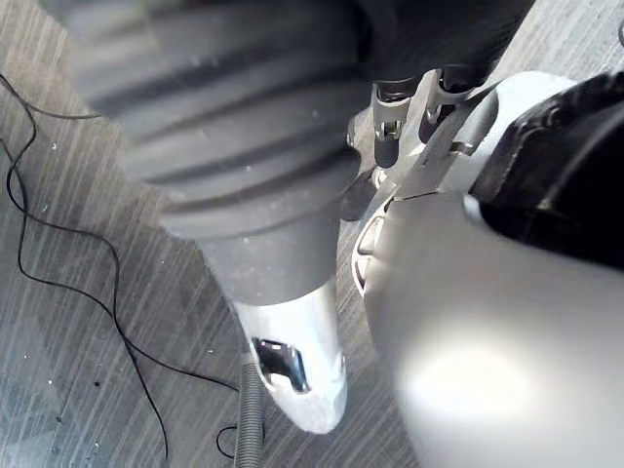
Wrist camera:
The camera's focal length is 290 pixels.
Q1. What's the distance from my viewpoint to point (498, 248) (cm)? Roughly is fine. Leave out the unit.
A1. 8

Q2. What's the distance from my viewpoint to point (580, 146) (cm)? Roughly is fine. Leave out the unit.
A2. 7

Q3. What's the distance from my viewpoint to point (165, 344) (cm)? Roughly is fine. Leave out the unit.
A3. 76

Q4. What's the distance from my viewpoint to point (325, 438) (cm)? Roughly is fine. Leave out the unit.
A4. 79

